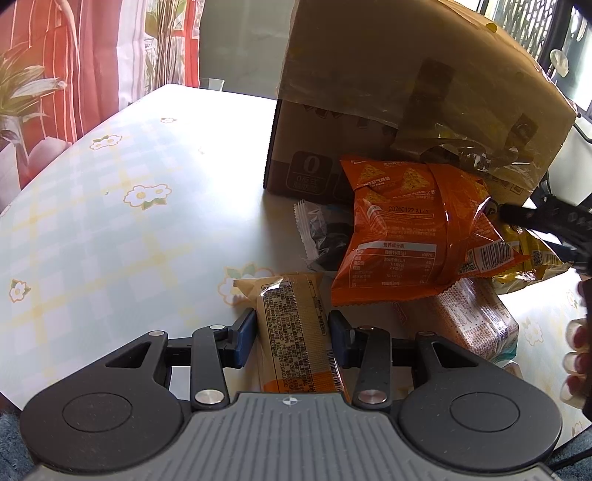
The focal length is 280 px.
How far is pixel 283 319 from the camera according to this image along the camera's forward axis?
0.138 metres

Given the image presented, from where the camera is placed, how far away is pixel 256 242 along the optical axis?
0.717 feet

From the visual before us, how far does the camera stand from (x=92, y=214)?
0.660 ft

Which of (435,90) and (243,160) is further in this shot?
(243,160)

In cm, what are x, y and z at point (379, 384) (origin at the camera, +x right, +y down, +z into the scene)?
(2.3, 3.6, 6.5)

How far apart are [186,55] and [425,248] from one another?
75.4 cm

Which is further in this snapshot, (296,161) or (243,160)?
(243,160)

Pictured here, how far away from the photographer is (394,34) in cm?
14.1

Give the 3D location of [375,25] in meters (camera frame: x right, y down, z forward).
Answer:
(0.059, -0.157, 0.138)

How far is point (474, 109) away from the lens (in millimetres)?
171

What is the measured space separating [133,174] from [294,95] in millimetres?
180

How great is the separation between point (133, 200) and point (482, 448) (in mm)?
277

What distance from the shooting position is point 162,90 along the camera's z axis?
1.447ft

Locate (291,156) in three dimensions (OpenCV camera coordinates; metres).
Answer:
(0.001, -0.081, 0.230)

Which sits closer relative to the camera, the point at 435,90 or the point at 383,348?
the point at 383,348

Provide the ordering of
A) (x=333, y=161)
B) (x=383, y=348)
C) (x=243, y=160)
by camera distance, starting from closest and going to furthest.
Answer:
(x=383, y=348)
(x=333, y=161)
(x=243, y=160)

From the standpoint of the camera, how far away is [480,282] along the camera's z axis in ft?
0.595

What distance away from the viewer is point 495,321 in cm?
15.2

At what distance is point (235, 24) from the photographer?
1.034 m

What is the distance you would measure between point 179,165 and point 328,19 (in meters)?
0.207

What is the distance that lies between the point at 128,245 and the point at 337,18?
22.9 cm

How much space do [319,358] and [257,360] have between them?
38 mm

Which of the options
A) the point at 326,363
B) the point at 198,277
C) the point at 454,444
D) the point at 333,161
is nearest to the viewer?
the point at 454,444
